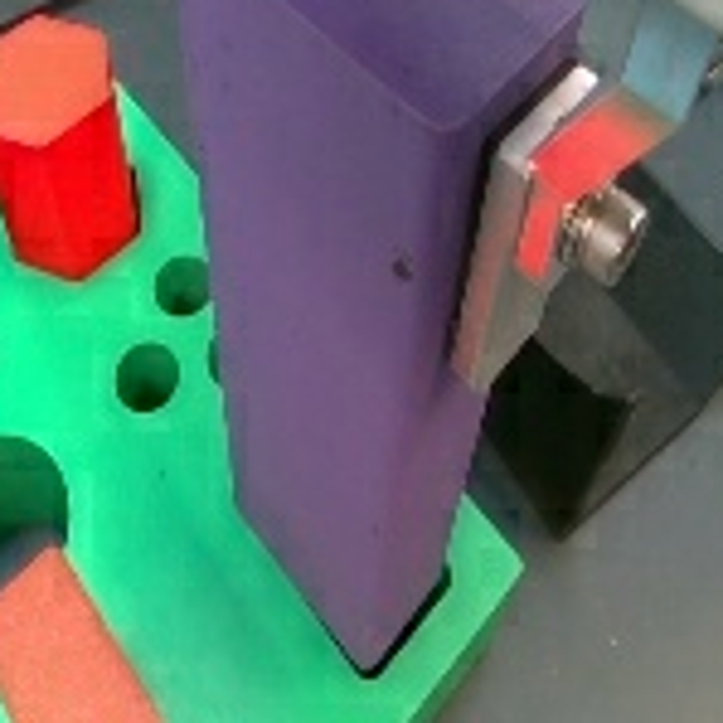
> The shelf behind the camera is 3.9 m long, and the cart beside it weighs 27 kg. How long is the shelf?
The shelf is 3.9 m long.
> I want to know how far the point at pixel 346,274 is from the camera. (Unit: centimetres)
13.2 centimeters
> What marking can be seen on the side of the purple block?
A small dark spot
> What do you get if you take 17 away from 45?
Taking 17 away from 45 leaves 28.
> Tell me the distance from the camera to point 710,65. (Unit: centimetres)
9.3 centimeters
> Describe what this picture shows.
A tall purple block stands in a slot of a green board with round holes, with a red hexagonal peg to the left and a metal gripper part with a screw at the right.
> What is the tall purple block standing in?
A slot in the green board
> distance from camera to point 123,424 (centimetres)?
24.7 centimeters
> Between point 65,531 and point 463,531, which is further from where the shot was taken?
Point 65,531
